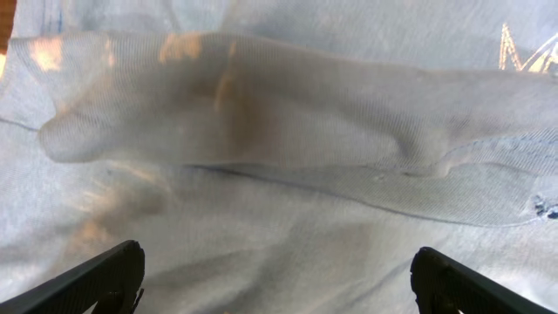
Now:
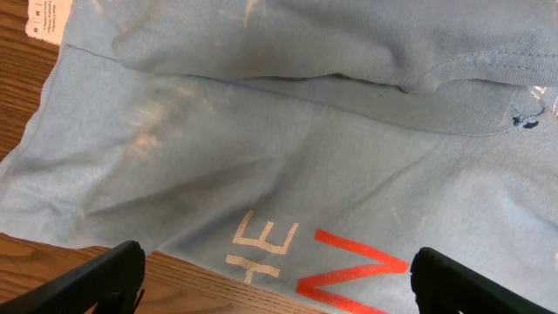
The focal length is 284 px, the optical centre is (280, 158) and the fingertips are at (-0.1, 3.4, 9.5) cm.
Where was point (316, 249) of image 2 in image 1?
out of view
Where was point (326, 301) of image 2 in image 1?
out of view
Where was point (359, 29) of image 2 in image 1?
[359, 116]
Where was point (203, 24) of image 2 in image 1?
[161, 109]
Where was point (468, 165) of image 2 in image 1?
[487, 260]
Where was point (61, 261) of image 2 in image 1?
out of view
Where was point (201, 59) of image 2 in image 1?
[160, 148]
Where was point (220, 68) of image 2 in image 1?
[185, 155]
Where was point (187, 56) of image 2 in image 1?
[139, 145]
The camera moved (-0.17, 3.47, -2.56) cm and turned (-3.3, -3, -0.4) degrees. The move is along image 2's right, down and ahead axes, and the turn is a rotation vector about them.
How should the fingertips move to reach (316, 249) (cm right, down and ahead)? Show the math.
In image 1: out of view, so can't triangulate
Depth: about 16.7 cm
Right of the camera = (x - centre x) * depth / focal length = (316 - 280) * 16.7 / 284 = 2.1 cm
Down from the camera = (y - centre y) * depth / focal length = (249 - 158) * 16.7 / 284 = 5.4 cm
From the fingertips = (right, down, depth) - fingertips = (2.1, 5.4, 16.7) - (-0.1, 3.4, 9.5) = (2.2, 2.0, 7.2) cm
Between the fingers? no
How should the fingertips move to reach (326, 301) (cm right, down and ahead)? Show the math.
In image 1: out of view, so can't triangulate
Depth: about 17.6 cm
Right of the camera = (x - centre x) * depth / focal length = (326 - 280) * 17.6 / 284 = 2.9 cm
Down from the camera = (y - centre y) * depth / focal length = (301 - 158) * 17.6 / 284 = 8.9 cm
From the fingertips = (right, down, depth) - fingertips = (2.9, 8.9, 17.6) - (-0.1, 3.4, 9.5) = (3.0, 5.5, 8.1) cm
Between the fingers? no
